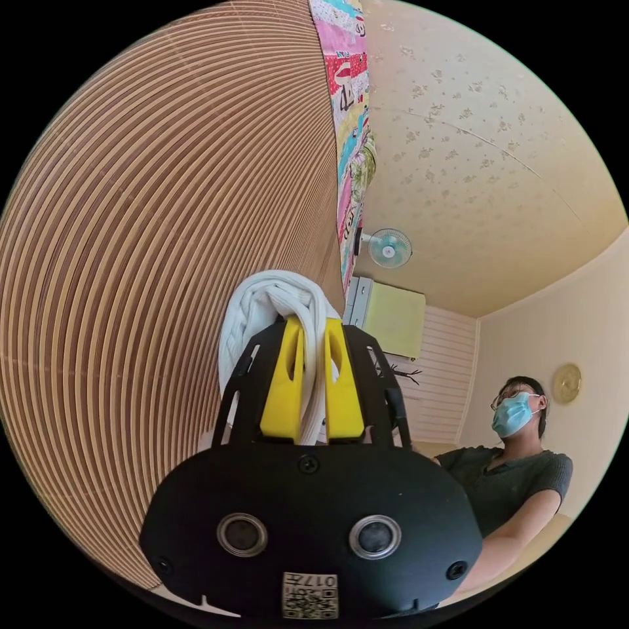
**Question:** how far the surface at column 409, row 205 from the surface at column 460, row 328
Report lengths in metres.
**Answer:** ~2.55 meters

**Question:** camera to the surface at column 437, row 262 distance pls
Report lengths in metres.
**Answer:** ~1.74 meters

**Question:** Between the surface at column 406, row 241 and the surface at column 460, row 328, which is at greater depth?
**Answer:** The surface at column 460, row 328

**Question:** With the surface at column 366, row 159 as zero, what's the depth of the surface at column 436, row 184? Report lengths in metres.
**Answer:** ~0.19 meters

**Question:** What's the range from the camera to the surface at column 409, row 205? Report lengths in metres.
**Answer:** ~1.18 meters

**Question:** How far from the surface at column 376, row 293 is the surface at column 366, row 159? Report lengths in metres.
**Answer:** ~2.09 meters

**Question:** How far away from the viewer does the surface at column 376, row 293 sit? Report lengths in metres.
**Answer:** ~2.66 meters

